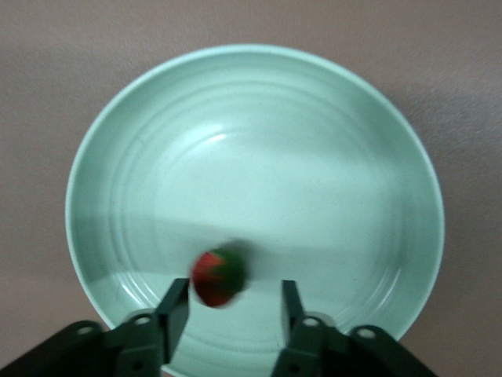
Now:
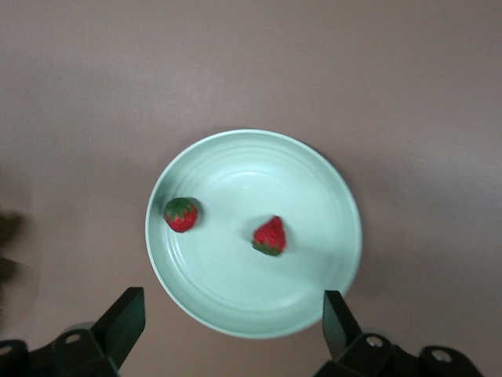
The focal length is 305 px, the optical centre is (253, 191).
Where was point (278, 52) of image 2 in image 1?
out of view
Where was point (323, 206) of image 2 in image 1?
[366, 173]
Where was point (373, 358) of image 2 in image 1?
on the gripper
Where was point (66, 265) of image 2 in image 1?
out of view
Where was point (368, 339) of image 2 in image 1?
on the gripper
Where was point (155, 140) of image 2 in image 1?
[62, 104]
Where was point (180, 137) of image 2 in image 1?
[101, 91]
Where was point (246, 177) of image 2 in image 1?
[227, 144]
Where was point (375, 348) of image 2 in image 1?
on the gripper
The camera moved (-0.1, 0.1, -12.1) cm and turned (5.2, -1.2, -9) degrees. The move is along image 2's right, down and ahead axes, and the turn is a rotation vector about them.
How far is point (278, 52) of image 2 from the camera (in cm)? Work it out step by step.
Same point in image 1: out of view, so can't triangulate
Estimated depth: about 27.1 cm
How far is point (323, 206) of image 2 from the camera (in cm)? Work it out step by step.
Same point in image 1: (366, 173)
Lens distortion: small
Corrected for the turn = (366, 173) rotated by (-5.2, 1.2, 9) degrees = (373, 219)
Parallax in x = 373 - 323 = 50 px
Pixels from centre = 373 - 253 = 120 px
Depth = (focal length * move right - pixels from centre * move ahead) / parallax = (305 * (-0.1) - 120 * (-12.1)) / 50 = (-30.5 - (-1452)) / 50 = 1421.5 / 50 = 28.4 cm
